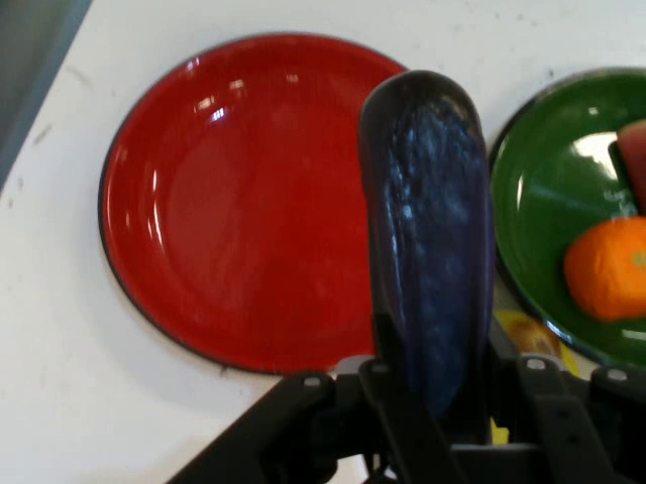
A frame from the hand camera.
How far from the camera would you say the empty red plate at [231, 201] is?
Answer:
approximately 42cm
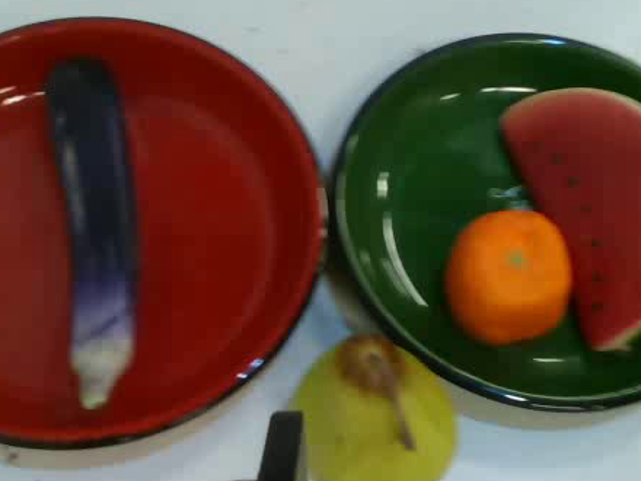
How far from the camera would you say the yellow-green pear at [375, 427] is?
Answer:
approximately 36cm
